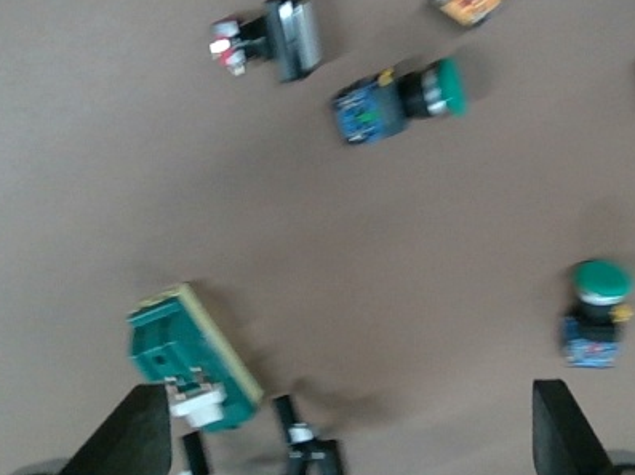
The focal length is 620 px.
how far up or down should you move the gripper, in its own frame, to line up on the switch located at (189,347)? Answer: down 105 mm
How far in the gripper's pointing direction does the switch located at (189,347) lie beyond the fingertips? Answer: approximately 279 mm
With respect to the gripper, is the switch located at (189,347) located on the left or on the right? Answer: left
